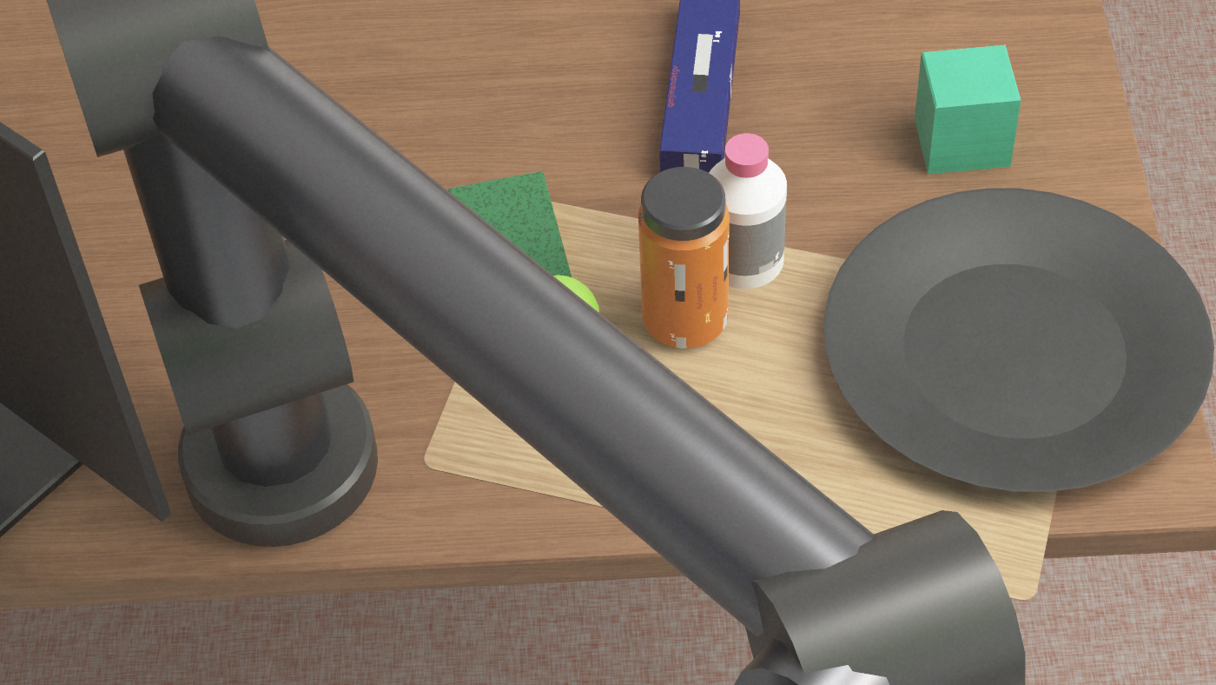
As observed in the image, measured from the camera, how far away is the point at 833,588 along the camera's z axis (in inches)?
42.41

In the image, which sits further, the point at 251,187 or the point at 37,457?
the point at 37,457

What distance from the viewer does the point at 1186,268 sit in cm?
267.6

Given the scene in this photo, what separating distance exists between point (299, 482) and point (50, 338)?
0.846 feet

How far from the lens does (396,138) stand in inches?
67.59

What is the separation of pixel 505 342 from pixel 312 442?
346 mm

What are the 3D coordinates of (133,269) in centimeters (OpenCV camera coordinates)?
(-35.2, -5.4, 164.5)

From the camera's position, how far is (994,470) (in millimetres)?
1484

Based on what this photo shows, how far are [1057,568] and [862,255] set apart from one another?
3.065ft

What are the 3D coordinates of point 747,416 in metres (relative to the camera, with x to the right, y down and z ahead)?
(0.097, 0.052, 1.540)

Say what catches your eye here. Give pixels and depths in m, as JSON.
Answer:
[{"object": "bottle", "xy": [753, 211], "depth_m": 1.545}, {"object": "plate", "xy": [1019, 340], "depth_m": 1.567}]

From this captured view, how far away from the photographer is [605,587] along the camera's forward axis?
2430 mm

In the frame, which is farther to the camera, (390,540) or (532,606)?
(532,606)

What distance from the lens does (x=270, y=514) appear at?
57.63 inches

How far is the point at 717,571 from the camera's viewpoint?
1.113 m

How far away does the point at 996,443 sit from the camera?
59.45 inches

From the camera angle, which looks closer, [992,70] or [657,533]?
[657,533]

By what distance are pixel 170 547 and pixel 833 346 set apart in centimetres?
47.5
